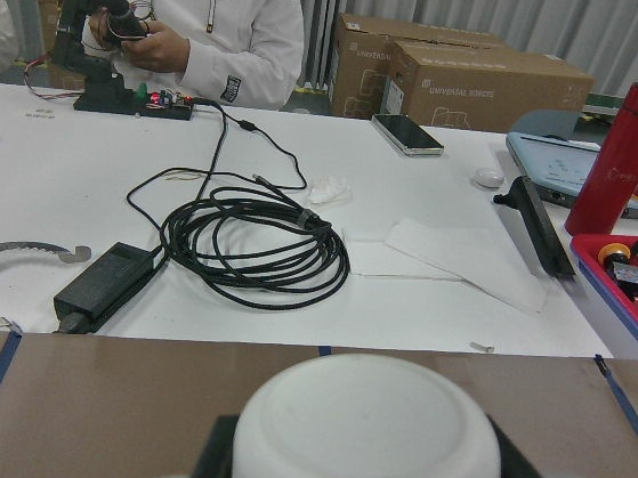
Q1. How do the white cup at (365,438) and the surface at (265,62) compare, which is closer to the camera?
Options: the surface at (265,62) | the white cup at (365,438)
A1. the white cup at (365,438)

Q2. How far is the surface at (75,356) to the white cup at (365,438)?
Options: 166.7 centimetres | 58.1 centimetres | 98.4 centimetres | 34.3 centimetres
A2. 34.3 centimetres

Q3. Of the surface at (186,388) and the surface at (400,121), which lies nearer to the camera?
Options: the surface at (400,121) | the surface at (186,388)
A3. the surface at (186,388)

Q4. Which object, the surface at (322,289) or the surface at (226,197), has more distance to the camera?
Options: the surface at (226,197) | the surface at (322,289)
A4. the surface at (226,197)

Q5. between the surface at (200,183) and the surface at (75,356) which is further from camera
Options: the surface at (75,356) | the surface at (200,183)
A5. the surface at (200,183)

